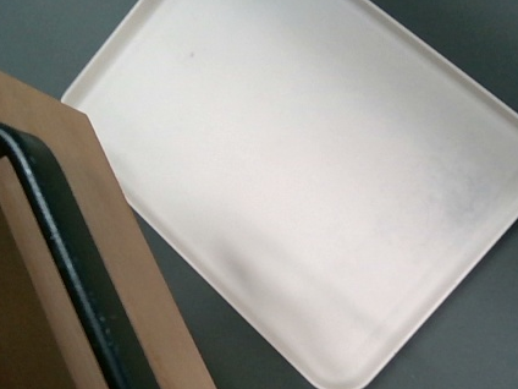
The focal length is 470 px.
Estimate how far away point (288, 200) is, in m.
0.41
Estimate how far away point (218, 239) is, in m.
0.42
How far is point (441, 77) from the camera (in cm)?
39.2
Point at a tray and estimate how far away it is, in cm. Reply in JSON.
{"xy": [309, 166], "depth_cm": 40.7}
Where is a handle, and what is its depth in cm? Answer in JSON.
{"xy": [89, 314], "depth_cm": 12.1}
